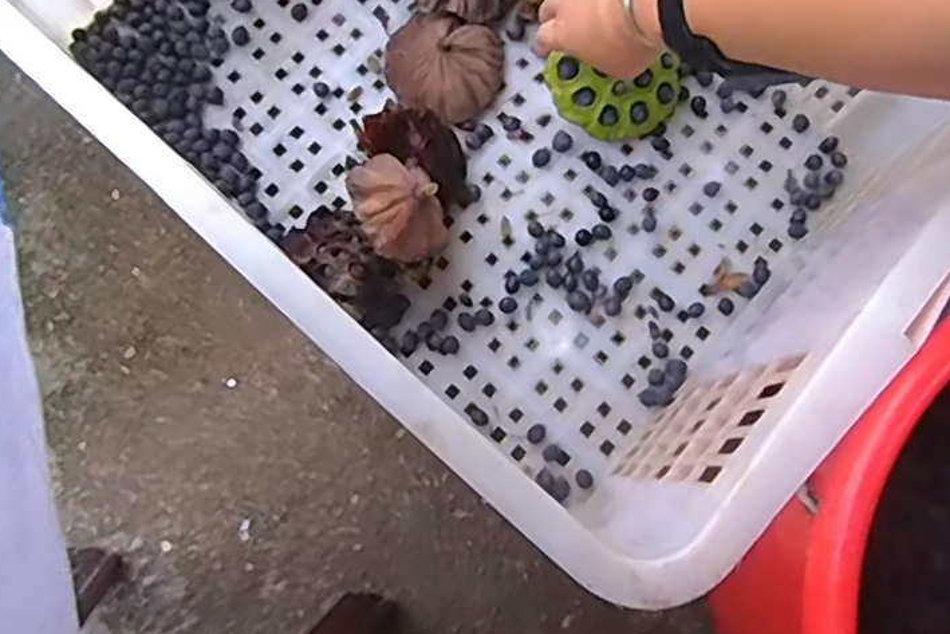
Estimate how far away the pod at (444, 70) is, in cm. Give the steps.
Opposite edges: (383, 68), (504, 68)
Physical size ≈ 9.7 cm
Size in pixels = 504 − 383 = 121 px
Focal length ≈ 810 px
Depth = focal length × physical size / size in pixels = 810 × 9.7 / 121 = 64.9 cm
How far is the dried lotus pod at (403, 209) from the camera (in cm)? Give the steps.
Opposite edges: (382, 153), (412, 264)
Physical size ≈ 8.0 cm
Size in pixels = √((412 − 382)² + (264 − 153)²) = 115 px
Depth = focal length × physical size / size in pixels = 810 × 8.0 / 115 = 56.3 cm
